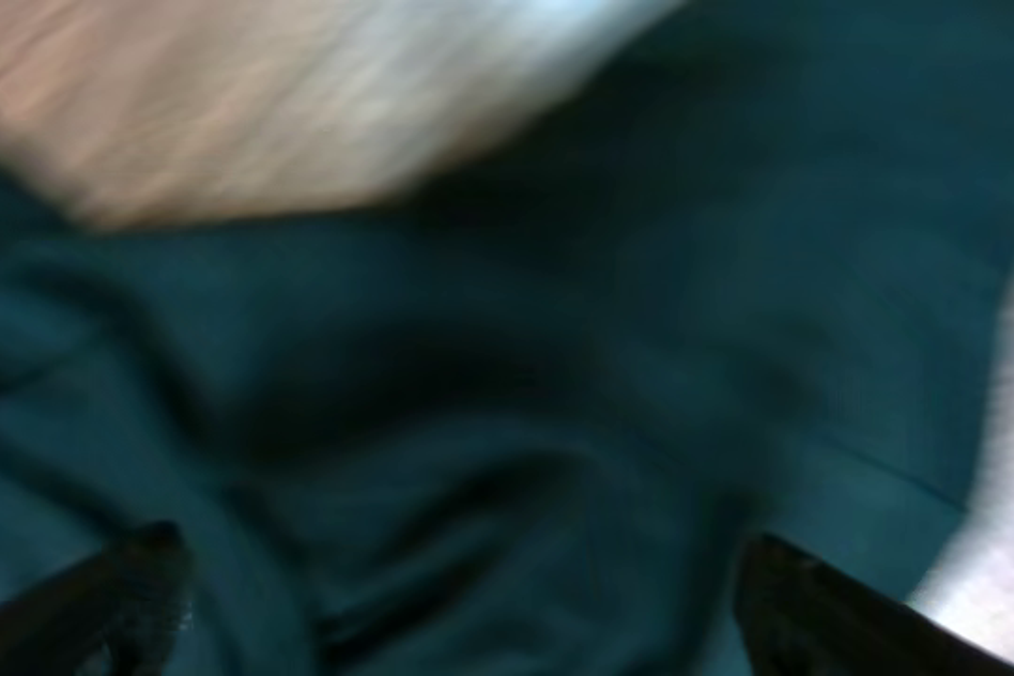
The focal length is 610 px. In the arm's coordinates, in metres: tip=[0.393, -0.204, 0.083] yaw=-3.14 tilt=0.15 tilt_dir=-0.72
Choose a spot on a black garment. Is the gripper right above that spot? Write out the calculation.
Black garment: pixel (468, 402)
Going straight down, the gripper lands at: (495, 350)
Offset right in the image ≈ -0.008 m
Offset up in the image ≈ -0.017 m
Image right, in the arm's axes = (cos(yaw), sin(yaw)) = (cos(-3.14), sin(-3.14)) = (-1.000, -0.002)
Image up, in the arm's axes = (-sin(yaw), cos(yaw)) = (0.002, -1.000)
Move = offset right × image right + offset up × image up = -0.008 × (-1.000, -0.002) + (-0.017) × (0.002, -1.000) = (0.008, 0.017) m
Target = tip + move = (0.393, -0.204) + (0.008, 0.017) = (0.401, -0.187) m
Distance to move = √(0.008² + 0.017²) = 0.019 m
Lined up (within 0.02 m)? 0.019 < 0.02, so yes
